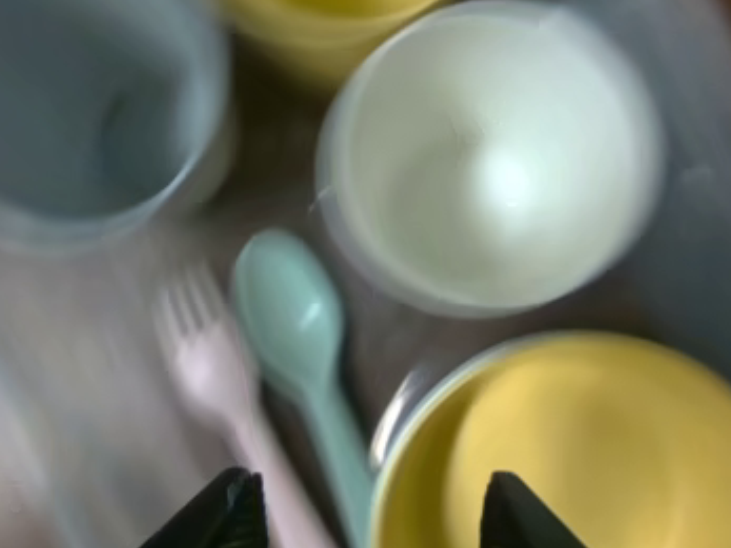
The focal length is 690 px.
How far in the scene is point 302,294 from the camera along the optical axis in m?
0.253

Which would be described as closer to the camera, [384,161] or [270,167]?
[384,161]

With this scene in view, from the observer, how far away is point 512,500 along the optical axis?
0.083 meters

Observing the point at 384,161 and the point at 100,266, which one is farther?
the point at 100,266

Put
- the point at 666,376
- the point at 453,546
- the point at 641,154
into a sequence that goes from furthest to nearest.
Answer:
the point at 453,546
the point at 666,376
the point at 641,154

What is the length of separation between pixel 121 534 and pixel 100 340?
7.2cm

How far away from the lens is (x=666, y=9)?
0.256m

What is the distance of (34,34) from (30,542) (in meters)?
0.181

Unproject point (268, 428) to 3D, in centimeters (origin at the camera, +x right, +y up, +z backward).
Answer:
(-3.6, -5.7, -25.2)

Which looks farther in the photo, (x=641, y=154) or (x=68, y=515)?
(x=68, y=515)

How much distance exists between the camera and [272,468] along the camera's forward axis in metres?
0.251

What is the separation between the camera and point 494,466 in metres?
0.231

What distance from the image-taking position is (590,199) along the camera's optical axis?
17.0cm

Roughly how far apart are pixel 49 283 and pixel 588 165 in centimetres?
19.5

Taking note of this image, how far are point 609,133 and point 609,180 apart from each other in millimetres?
11

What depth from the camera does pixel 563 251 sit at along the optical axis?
6.72 inches

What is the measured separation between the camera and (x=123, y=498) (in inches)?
9.94

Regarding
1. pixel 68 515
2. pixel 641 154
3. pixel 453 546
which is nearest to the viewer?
pixel 641 154

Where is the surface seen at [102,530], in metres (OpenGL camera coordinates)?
(-0.098, -0.095, -0.252)

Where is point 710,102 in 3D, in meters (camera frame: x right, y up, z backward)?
(0.130, 0.064, -0.256)

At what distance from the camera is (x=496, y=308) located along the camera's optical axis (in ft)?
0.539

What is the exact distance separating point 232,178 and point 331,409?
0.093 m

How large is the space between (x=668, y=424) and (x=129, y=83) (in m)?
0.218
